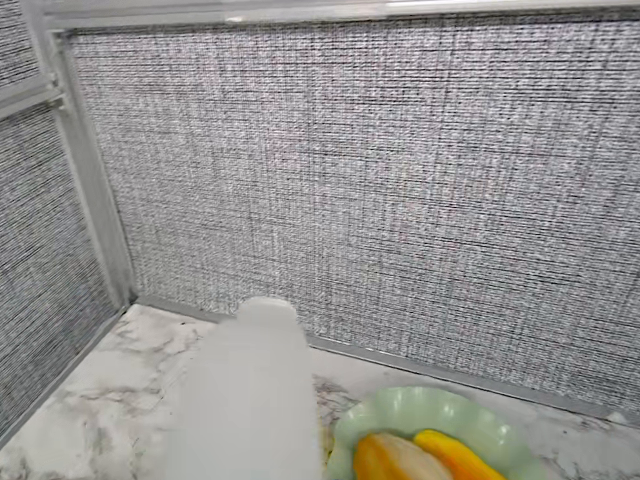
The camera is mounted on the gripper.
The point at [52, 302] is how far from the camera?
About 67.2 cm.
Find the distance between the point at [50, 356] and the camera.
About 67.3 cm.
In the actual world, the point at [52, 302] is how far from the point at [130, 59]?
About 39.2 cm.
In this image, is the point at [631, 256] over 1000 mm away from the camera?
No.
